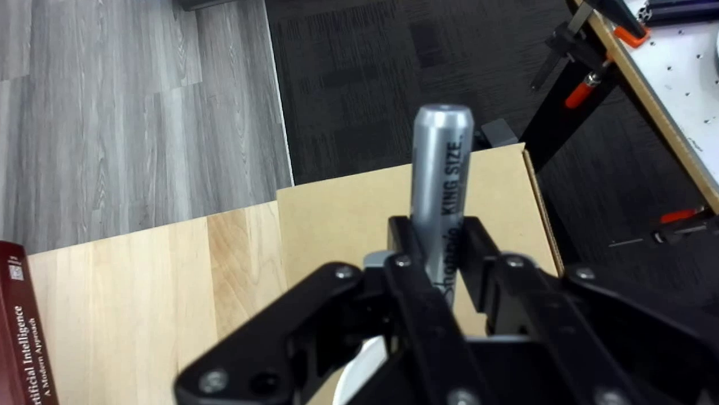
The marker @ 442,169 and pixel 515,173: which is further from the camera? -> The farther one is pixel 515,173.
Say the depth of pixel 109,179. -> Depth: 141.5 cm.
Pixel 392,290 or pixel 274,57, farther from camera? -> It would be pixel 274,57.
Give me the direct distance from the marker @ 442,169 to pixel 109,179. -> My estimate is 154.0 cm.
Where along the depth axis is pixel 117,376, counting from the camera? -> About 41.0 cm.
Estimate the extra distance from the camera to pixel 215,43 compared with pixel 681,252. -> Pixel 215,43 sits 32.3 cm further back.
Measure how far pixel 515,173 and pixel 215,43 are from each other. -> roughly 144.3 cm
